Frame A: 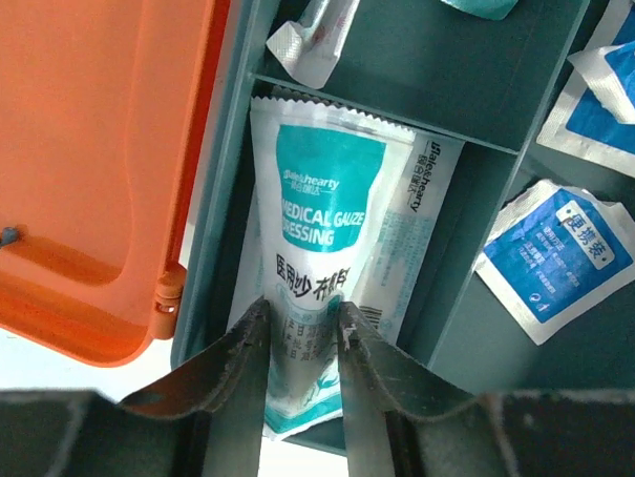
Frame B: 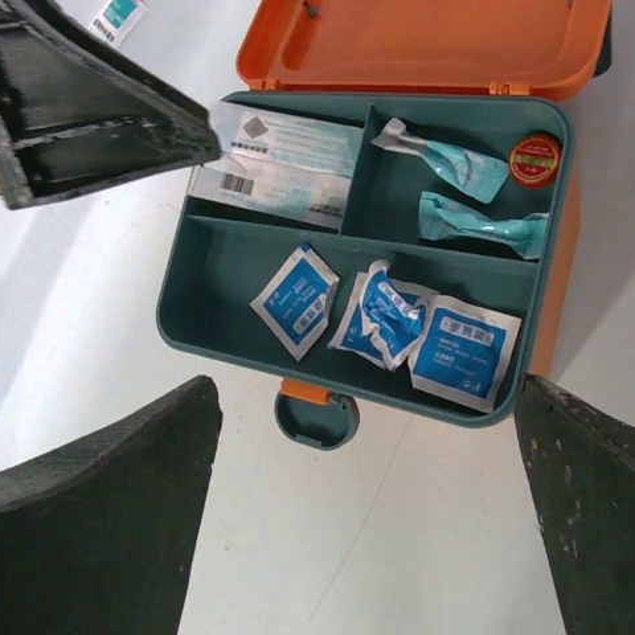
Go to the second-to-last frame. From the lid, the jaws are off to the right as seen in the photo.
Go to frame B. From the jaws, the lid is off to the right as seen in the photo.
